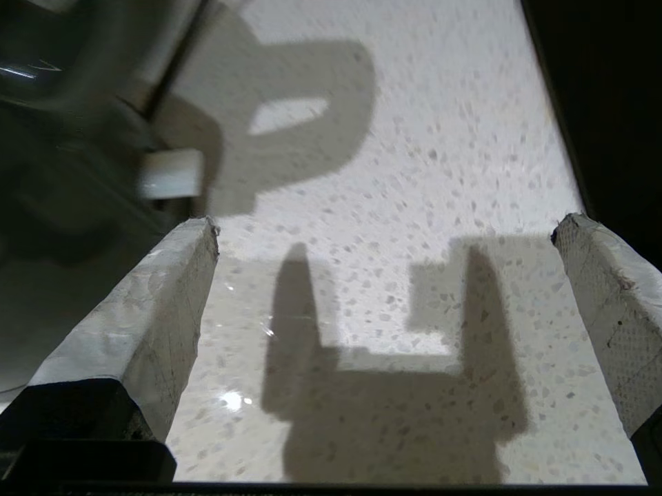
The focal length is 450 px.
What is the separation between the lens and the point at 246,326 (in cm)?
18.3

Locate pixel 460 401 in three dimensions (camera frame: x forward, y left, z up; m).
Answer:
(0.159, -0.047, -0.056)

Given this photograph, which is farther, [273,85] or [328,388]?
[273,85]

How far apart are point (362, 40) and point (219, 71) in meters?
0.077

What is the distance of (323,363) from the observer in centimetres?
17.3

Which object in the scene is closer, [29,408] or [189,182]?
[29,408]

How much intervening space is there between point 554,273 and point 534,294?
0.012m

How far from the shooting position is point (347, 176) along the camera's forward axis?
8.03 inches

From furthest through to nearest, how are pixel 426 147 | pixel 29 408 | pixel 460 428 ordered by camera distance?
1. pixel 426 147
2. pixel 460 428
3. pixel 29 408

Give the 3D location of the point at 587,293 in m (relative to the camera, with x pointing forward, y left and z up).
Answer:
(0.105, -0.062, -0.011)

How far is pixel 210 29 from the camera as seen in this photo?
0.833 feet

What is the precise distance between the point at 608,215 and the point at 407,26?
13.8 cm

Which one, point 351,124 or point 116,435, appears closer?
point 116,435

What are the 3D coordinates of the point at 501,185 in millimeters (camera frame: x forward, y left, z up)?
(189, -73, 27)

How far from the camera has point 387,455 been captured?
0.156 metres

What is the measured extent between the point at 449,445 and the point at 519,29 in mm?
199

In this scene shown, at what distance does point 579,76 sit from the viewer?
0.200 m

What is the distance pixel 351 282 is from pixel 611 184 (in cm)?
11.4

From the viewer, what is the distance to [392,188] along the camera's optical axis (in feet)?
0.649

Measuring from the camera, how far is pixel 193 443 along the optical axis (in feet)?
0.548

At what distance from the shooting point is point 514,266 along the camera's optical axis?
6.85 inches

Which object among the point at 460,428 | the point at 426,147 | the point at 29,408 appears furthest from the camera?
the point at 426,147

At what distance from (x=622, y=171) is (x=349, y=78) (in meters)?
0.131
